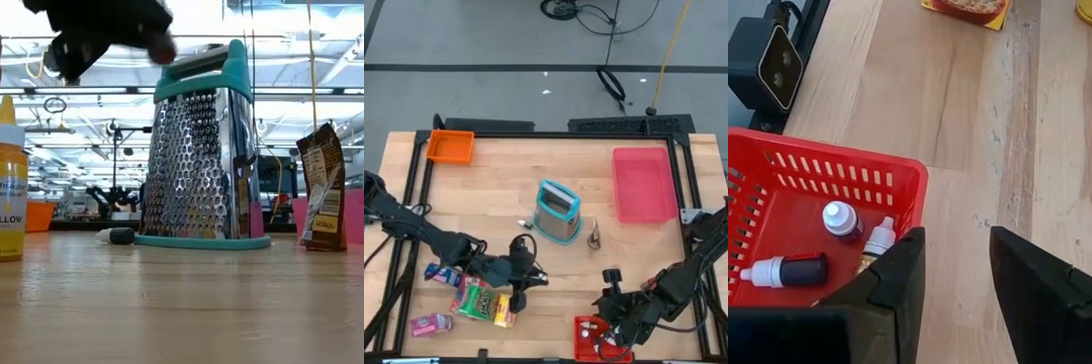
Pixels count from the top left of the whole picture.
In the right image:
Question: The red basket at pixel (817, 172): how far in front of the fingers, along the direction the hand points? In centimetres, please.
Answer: 8.6

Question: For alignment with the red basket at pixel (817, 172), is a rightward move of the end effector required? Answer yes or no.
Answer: no

